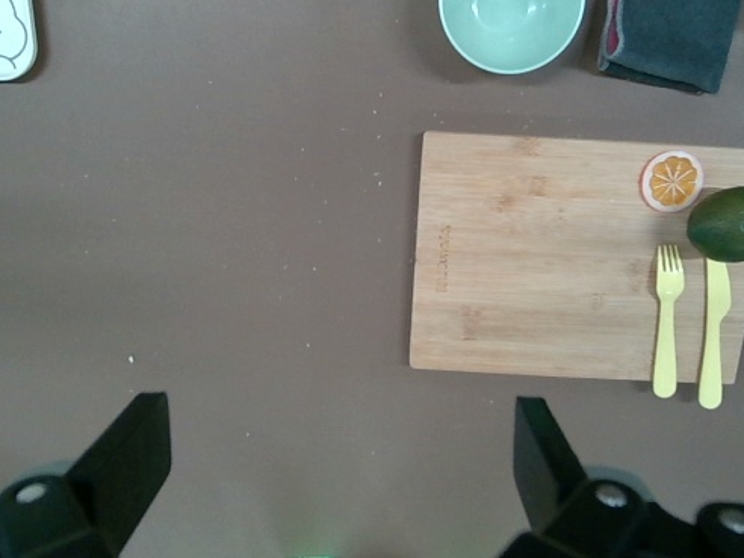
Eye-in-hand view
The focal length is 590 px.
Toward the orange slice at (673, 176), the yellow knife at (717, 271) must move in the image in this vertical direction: up.
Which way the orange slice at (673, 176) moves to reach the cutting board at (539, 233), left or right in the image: left.
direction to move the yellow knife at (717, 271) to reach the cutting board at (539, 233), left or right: left
